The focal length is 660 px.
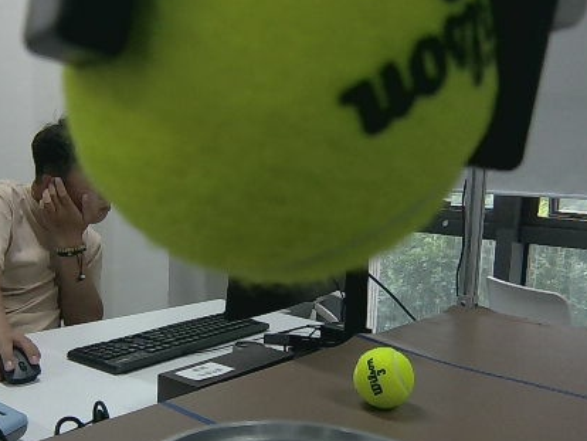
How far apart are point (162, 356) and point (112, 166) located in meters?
1.15

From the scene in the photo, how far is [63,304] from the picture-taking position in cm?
159.6

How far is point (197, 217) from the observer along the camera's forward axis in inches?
3.82

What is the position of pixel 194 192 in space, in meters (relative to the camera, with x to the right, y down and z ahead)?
(-0.014, -0.004, 0.095)

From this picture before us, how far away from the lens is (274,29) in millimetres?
86

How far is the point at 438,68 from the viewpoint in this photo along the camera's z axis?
94 mm

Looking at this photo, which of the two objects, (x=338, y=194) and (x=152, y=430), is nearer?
(x=338, y=194)

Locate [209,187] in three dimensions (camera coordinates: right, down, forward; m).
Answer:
(-0.012, -0.005, 0.094)

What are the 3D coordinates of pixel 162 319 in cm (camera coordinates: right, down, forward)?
(-30.3, 22.9, 150.1)

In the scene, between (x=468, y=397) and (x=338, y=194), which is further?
(x=468, y=397)

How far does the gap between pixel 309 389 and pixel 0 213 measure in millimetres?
1024

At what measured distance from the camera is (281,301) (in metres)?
1.10

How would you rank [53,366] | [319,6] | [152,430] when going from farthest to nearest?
[53,366]
[152,430]
[319,6]

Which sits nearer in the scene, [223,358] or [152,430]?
[152,430]

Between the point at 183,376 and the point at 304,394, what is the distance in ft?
0.72

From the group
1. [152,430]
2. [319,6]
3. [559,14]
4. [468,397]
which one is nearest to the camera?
[319,6]

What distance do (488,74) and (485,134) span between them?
1.7 cm

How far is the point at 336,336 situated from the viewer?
1.29 m

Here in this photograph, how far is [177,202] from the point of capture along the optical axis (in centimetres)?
9.7

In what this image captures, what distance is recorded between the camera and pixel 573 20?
0.13 m

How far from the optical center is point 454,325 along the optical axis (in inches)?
45.92
